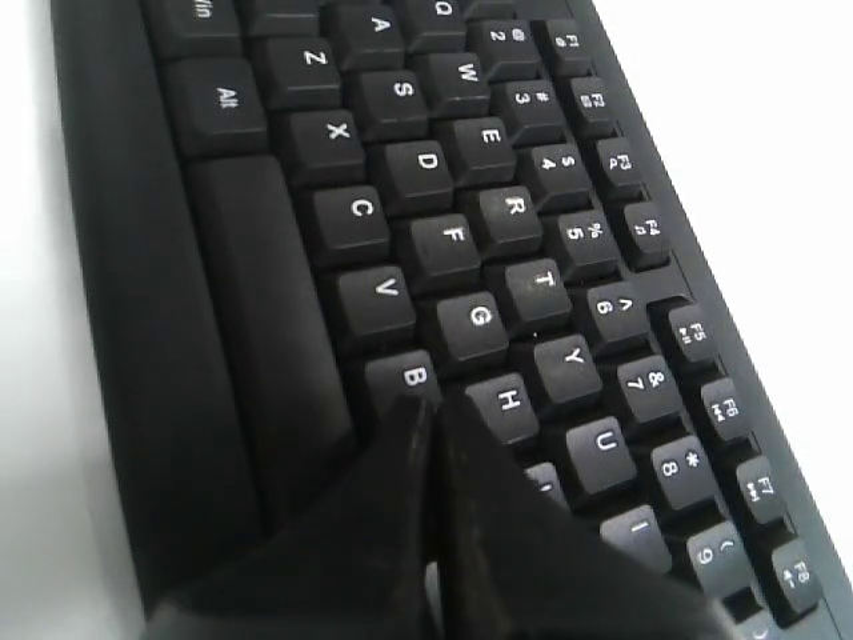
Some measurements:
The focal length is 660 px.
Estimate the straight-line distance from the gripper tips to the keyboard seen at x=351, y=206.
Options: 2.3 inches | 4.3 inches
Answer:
2.3 inches
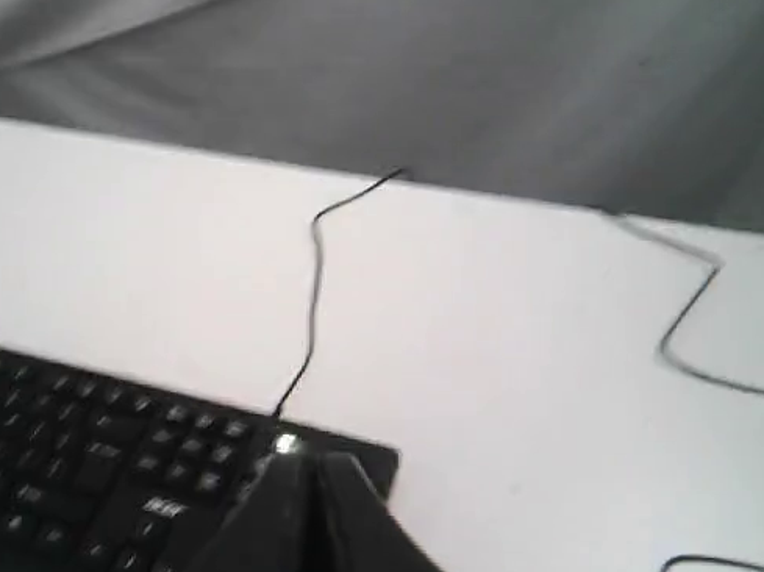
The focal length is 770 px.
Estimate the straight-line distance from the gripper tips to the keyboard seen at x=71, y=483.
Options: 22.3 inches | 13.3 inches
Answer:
13.3 inches
